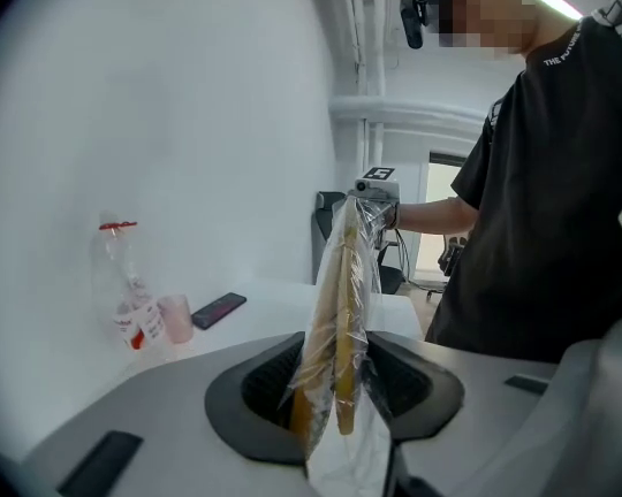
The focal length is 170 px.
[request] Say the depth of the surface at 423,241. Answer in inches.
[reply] 86.2 inches
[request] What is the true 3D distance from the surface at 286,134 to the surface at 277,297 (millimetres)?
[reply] 792 millimetres
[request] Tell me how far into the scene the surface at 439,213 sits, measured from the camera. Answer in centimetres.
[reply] 31.4 centimetres
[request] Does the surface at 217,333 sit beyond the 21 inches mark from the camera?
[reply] nope
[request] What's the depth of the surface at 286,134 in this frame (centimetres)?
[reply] 81.1 centimetres
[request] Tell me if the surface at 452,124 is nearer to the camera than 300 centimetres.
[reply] yep
